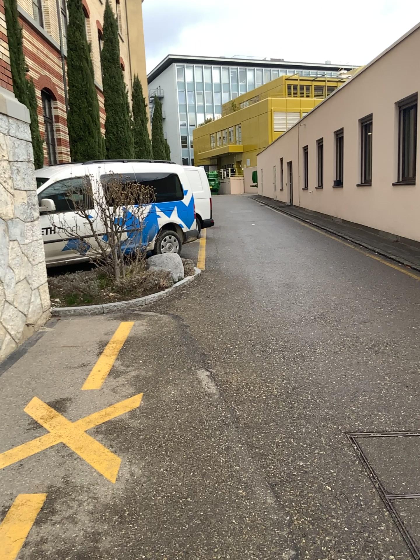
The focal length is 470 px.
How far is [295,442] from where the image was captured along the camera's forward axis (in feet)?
8.96

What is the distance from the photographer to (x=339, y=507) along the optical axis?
2188 millimetres

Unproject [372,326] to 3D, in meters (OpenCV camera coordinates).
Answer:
(1.68, 0.54, 4.81)

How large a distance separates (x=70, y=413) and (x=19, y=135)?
9.41 ft

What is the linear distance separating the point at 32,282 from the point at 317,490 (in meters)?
3.55

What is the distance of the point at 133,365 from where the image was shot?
3.90 meters

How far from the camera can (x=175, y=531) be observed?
207 centimetres

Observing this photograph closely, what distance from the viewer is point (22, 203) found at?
460cm

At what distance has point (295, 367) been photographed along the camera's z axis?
12.4ft

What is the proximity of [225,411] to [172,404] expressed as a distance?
0.38 metres

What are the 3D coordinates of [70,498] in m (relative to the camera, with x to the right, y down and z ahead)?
(-0.68, 1.10, 2.28)

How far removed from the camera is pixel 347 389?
3393mm

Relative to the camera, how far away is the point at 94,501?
226 centimetres

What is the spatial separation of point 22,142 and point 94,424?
3.05m

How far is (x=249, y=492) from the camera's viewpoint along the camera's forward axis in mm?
2297

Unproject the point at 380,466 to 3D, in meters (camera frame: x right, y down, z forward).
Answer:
(0.91, 1.02, 2.48)

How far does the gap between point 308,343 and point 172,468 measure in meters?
2.15

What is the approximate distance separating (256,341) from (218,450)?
1783mm
